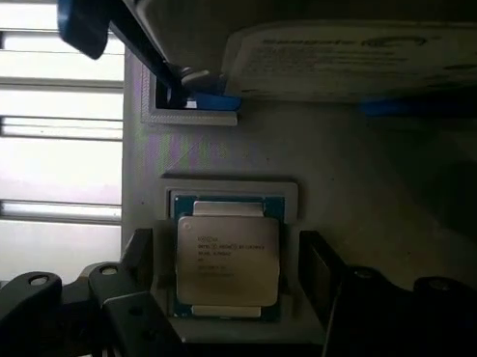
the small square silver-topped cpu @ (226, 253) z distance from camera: 155 mm
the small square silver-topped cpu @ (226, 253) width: 42 mm
